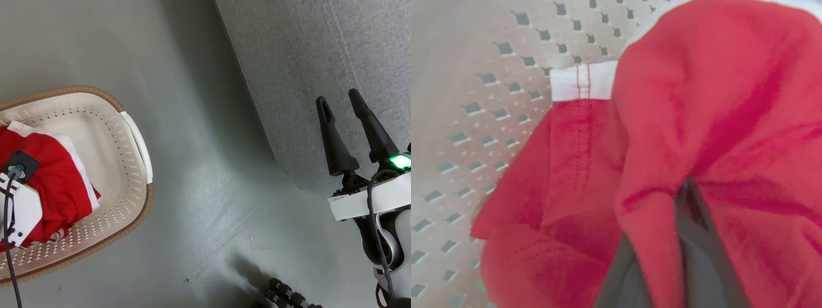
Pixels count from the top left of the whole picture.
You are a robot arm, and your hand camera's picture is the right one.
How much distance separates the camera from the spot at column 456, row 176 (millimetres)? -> 150 mm
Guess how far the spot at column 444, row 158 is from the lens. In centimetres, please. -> 13.9 cm
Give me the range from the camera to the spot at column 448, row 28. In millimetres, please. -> 105 mm
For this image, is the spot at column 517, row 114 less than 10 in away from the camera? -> Yes
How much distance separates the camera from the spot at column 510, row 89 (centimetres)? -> 14.8 cm
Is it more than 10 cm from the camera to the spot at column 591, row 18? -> Yes
